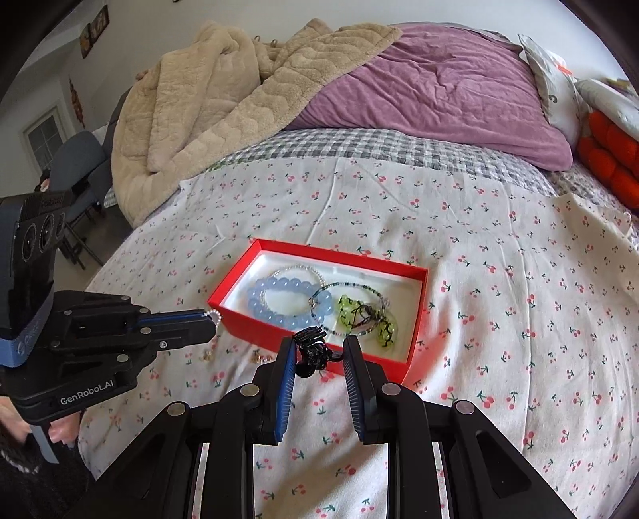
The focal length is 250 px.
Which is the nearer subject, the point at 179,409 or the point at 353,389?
the point at 179,409

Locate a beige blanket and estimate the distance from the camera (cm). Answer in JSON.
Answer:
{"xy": [200, 100], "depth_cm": 55.9}

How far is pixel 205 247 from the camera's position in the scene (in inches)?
13.74

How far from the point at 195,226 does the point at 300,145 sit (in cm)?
26.2

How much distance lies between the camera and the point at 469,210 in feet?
0.993

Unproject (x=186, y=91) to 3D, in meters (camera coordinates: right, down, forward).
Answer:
(-0.418, -0.592, 0.506)

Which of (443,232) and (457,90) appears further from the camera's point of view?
(457,90)

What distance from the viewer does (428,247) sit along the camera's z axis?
0.270 m

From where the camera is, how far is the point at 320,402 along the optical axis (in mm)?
192

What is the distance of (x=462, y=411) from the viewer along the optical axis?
6.3 cm

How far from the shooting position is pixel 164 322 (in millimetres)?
130

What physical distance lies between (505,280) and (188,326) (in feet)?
1.021

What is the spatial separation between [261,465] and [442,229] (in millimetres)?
325

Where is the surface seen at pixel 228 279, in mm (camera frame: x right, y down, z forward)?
(-90, -2, 229)

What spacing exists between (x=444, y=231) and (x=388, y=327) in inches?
6.80

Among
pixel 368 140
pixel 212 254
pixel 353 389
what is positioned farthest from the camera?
pixel 368 140

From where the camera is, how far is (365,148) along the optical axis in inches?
15.89

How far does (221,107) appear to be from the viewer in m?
0.639
